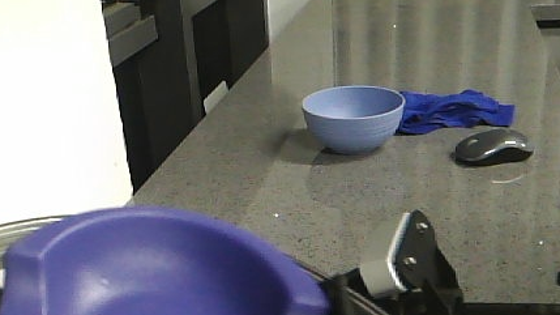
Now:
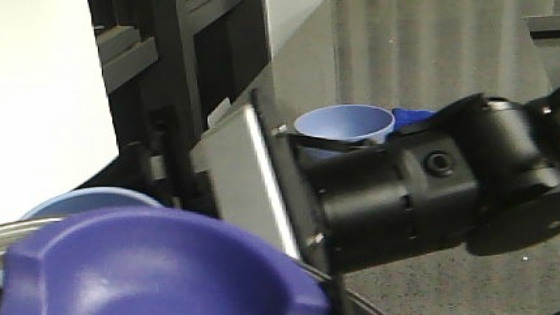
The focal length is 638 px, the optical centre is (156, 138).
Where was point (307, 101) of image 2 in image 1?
[305, 86]
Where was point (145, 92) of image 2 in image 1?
[143, 71]
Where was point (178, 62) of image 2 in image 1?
[177, 41]
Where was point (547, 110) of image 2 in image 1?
moved
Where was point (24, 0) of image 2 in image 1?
out of view
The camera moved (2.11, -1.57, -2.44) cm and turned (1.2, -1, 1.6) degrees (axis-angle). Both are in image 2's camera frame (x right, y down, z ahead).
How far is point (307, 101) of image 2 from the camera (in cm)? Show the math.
In image 1: (305, 86)
Lens distortion: small
Without the rotation = (305, 86) rotated by (-1.2, 1, -1.6) degrees = (315, 95)
Shift in x = 315 - 307 = 8 px, too small to triangulate
Depth: about 128.2 cm
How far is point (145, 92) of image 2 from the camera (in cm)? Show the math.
In image 1: (143, 71)
Lens distortion: small
Without the rotation = (143, 71) rotated by (-1.2, 1, -1.6) degrees = (152, 85)
Shift in x = 152 - 145 = 7 px, too small to triangulate
Depth: about 174.2 cm
